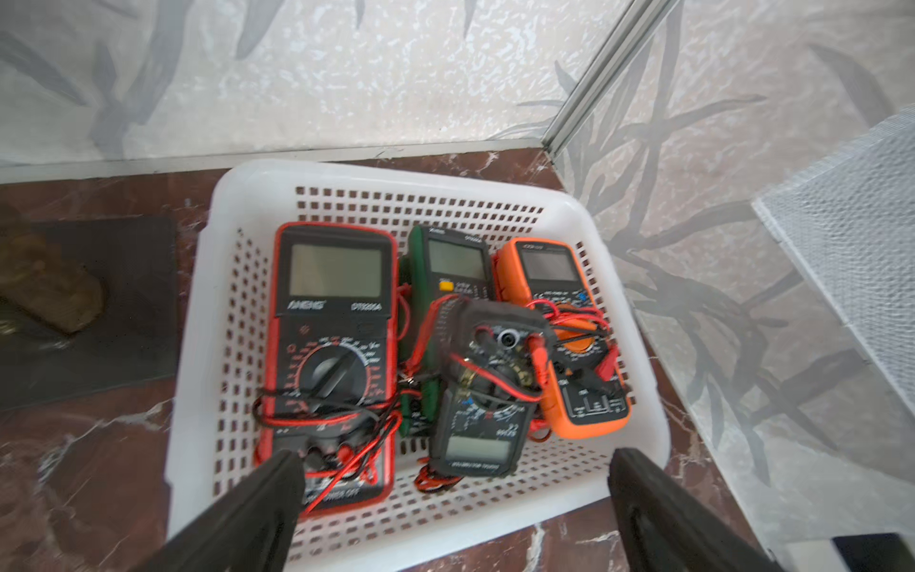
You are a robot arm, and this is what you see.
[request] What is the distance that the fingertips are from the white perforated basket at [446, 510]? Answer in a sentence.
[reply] Measured at the fingertips, my distance to the white perforated basket at [446, 510] is 14.7cm.
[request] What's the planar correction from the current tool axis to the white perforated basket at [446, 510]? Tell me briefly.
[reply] Shift 0.6cm left and 13.2cm down.
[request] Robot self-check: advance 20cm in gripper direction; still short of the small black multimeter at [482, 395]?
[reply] nope
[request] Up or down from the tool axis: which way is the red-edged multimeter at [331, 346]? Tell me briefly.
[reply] It's down.
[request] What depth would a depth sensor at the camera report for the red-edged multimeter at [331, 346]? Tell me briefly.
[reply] The depth of the red-edged multimeter at [331, 346] is 22.4cm.
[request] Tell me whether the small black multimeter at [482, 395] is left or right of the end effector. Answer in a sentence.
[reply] Relative to the gripper, the small black multimeter at [482, 395] is on the right.
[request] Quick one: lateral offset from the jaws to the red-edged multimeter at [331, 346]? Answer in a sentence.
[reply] Centering the tool tip on the red-edged multimeter at [331, 346] calls for a sideways translation of 8.6cm left.
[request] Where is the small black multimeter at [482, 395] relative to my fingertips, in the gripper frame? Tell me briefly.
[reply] Move 1.8cm right, 6.3cm down and 8.9cm forward.
